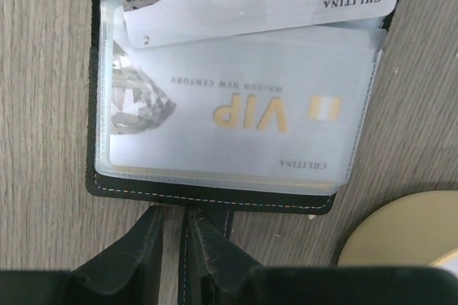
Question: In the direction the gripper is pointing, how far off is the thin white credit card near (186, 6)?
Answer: 1.2 inches.

